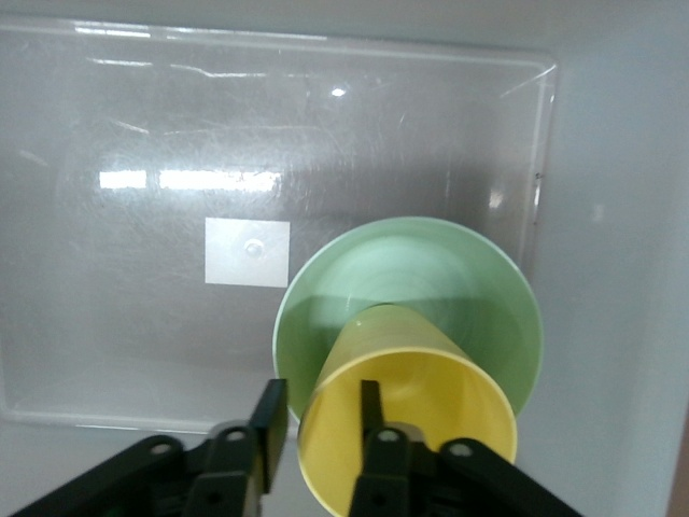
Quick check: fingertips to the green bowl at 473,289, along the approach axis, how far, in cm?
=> 6.1 centimetres
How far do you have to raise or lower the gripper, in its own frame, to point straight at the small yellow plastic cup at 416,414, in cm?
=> down 2.1 centimetres
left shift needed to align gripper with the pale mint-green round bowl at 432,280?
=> nope
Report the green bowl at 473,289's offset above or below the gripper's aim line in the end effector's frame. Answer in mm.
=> up 43 millimetres
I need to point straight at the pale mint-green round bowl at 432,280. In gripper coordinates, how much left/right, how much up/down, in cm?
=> right 5.6 centimetres, then up 4.7 centimetres
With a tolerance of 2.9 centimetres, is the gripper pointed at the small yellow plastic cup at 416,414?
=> nope
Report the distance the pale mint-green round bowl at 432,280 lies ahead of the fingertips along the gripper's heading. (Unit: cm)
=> 6.8 centimetres
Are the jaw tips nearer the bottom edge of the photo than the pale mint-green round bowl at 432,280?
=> yep
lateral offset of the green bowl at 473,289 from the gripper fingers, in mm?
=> right 77 millimetres
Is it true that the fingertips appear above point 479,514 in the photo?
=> yep
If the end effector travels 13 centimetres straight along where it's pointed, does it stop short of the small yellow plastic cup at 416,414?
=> nope
